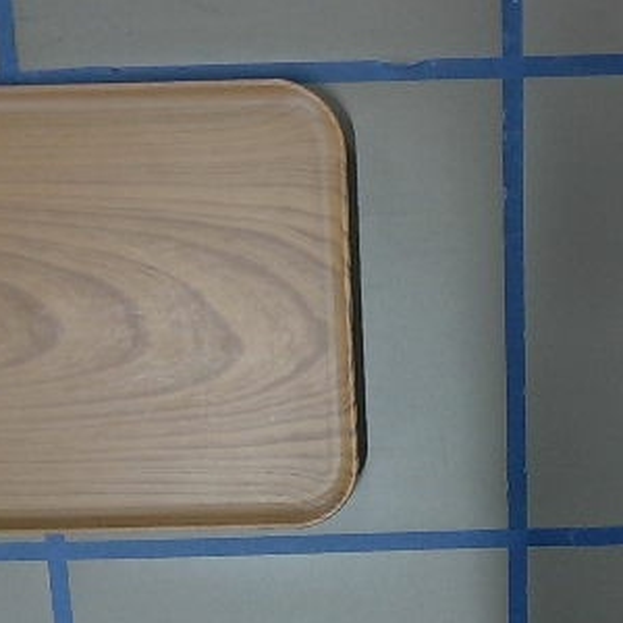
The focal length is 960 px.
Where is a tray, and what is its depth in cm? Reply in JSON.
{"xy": [63, 302], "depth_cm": 48.0}
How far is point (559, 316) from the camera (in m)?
0.48
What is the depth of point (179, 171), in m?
0.47
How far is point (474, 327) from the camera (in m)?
0.48
